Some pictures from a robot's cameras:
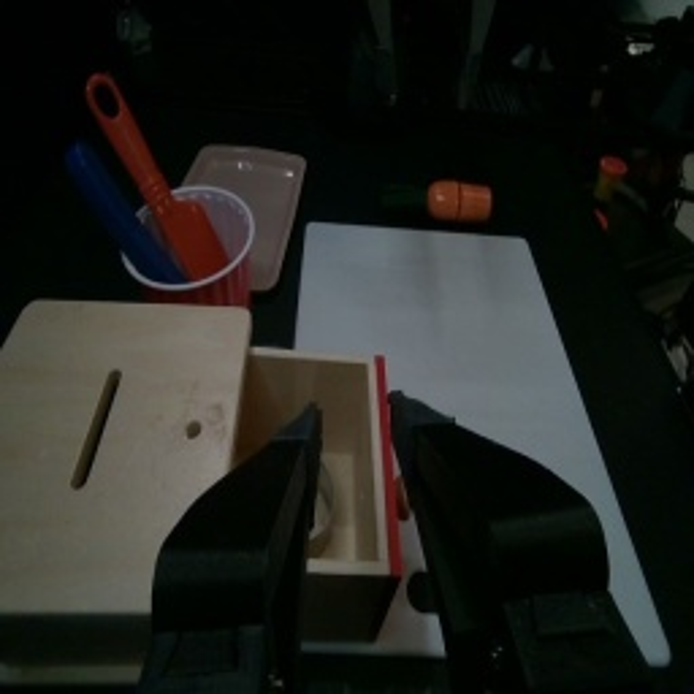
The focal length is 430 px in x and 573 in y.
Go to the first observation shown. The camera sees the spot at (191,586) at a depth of 6.9 cm.
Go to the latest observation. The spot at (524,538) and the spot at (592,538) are 1.2 cm apart.
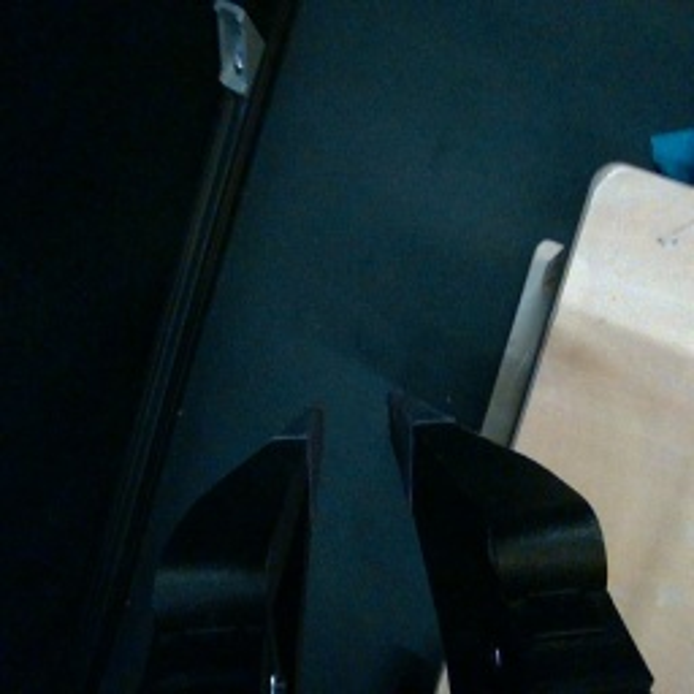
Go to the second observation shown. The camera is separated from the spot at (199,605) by 6.9 cm.
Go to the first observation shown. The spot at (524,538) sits 7.2 cm from the camera.
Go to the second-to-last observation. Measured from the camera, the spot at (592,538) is 7.2 cm away.
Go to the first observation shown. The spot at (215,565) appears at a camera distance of 7.0 cm.
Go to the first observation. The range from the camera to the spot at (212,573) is 7.0 cm.
